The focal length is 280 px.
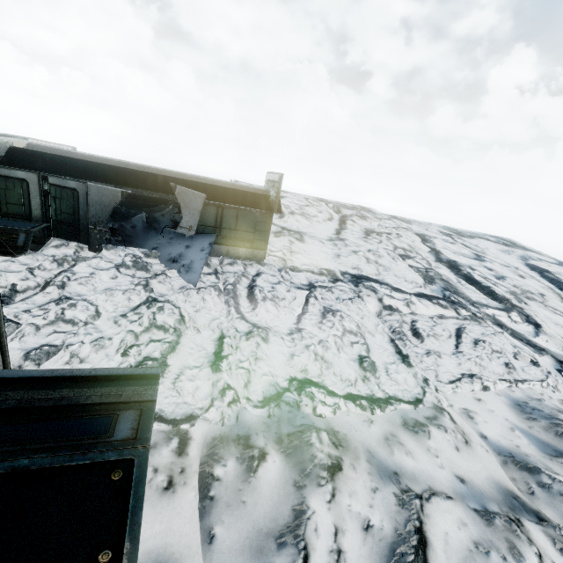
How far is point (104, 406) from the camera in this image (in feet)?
7.55

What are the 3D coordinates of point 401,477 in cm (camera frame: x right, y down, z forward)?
(251, 409, 589)

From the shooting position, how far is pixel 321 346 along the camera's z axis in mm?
9312

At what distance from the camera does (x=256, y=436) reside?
239 inches

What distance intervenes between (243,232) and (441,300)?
10.8 m

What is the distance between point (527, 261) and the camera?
29.3 meters

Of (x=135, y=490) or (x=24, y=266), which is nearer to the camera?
(x=135, y=490)

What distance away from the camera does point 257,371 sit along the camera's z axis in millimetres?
7867

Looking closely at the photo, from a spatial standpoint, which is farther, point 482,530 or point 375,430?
point 375,430

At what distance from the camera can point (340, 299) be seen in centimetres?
1237

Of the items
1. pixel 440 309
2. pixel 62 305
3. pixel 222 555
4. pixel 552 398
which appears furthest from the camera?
pixel 440 309

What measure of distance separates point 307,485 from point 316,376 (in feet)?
11.0

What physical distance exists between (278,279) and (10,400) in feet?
35.3

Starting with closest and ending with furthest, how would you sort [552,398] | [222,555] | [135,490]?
[135,490] → [222,555] → [552,398]

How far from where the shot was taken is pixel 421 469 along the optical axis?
6227 millimetres

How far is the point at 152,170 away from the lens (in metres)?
12.4

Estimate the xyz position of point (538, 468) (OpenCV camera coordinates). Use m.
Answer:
(6.18, 4.49, 6.76)

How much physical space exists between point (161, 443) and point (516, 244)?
45636 millimetres

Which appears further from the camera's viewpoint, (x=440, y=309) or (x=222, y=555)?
(x=440, y=309)

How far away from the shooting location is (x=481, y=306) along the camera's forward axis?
51.7 feet

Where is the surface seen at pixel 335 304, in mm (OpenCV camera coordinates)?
(2296, 989, 11945)

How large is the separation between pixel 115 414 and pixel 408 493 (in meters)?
5.74

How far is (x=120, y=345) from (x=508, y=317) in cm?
1866
